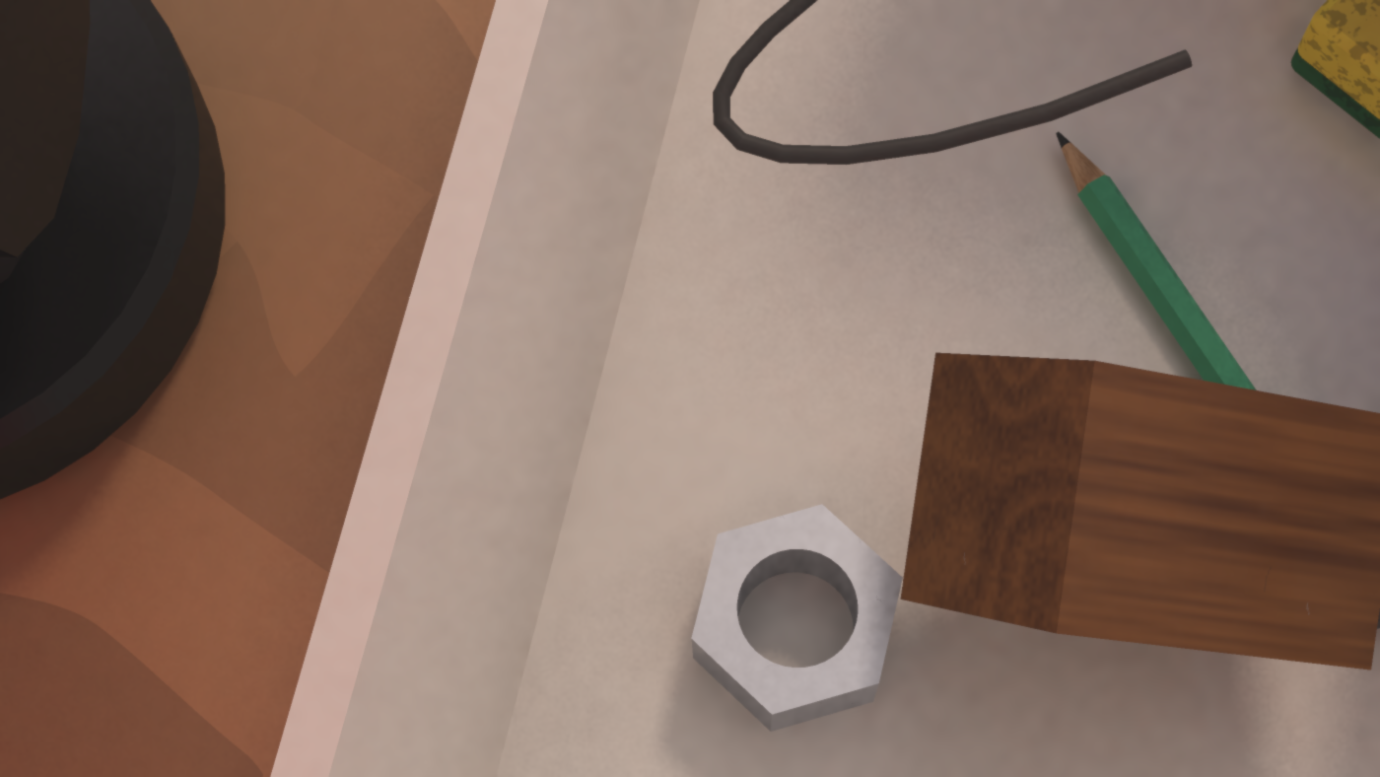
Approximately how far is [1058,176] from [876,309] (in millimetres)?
51

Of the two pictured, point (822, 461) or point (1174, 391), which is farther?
point (822, 461)

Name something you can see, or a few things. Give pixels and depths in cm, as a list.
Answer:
- block (1147, 509): 42.6 cm

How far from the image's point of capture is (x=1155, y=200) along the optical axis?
0.527 m

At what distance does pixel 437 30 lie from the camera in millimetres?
546

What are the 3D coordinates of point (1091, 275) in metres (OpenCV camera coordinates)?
(0.088, -0.025, 0.522)

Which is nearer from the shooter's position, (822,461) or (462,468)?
(462,468)

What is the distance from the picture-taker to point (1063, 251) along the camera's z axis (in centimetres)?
52.3

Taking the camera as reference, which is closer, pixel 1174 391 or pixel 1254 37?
pixel 1174 391

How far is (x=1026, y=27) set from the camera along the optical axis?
1.772ft

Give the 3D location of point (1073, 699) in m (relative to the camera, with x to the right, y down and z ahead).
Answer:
(0.079, 0.064, 0.493)

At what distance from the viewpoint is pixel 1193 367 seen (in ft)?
1.688

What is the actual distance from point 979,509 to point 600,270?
93 millimetres

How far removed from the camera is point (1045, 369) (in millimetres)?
431

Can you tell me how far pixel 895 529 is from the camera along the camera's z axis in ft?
1.656

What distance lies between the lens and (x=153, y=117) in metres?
0.502

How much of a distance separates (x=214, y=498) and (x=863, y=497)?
0.458 ft

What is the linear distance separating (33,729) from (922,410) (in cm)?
19.9
